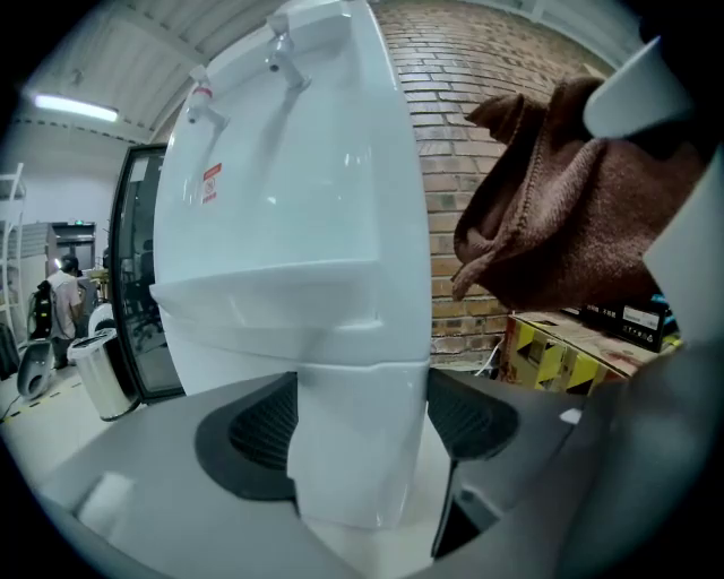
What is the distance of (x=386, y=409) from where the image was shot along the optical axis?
8.5 cm

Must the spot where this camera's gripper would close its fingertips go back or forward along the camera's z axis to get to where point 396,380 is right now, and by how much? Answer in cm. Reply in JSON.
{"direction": "back", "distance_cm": 2.8}

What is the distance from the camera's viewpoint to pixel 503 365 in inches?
15.22

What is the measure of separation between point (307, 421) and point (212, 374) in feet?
0.29

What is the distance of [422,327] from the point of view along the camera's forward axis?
0.08m

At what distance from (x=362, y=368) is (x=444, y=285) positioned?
0.44 metres

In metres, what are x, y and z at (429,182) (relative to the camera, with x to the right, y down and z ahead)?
(0.200, -0.307, 0.425)

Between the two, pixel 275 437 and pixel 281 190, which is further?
pixel 281 190

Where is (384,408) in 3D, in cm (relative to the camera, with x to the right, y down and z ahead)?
(1.4, 6.9, 8.5)

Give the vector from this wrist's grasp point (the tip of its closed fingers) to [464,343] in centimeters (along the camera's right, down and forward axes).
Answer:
(31.3, 11.5, 35.4)

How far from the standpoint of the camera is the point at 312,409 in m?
0.09

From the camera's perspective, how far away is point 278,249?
4.79 inches

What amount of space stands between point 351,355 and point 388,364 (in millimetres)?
21

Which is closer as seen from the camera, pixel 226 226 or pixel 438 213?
pixel 226 226

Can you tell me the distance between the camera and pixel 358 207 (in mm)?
113

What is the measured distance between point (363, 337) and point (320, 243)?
0.07m

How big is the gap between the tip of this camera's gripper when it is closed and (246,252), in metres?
0.14

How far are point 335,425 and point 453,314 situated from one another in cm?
47.0

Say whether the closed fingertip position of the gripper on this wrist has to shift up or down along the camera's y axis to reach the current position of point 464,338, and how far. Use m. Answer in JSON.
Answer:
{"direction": "down", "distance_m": 0.100}

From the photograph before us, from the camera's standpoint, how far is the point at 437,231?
44.3 centimetres

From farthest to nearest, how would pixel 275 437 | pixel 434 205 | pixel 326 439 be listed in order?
pixel 434 205, pixel 326 439, pixel 275 437

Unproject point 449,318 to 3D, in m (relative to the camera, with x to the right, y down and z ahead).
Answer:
(0.265, 0.088, 0.466)

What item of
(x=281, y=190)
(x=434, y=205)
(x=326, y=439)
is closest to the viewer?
(x=326, y=439)

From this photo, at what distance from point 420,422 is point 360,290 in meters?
0.09

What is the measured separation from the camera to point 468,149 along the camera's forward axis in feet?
1.24

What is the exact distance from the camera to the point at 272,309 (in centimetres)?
9.7

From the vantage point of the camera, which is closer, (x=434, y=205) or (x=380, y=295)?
(x=380, y=295)
